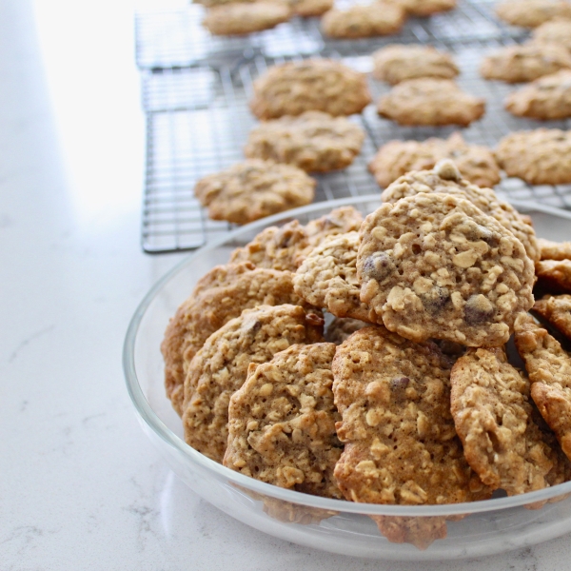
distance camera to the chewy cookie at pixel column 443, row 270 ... 41.6 cm
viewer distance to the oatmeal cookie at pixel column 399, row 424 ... 39.3 cm
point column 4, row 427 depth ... 50.7 cm
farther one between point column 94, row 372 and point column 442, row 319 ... point column 94, row 372
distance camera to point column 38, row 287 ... 62.2 cm
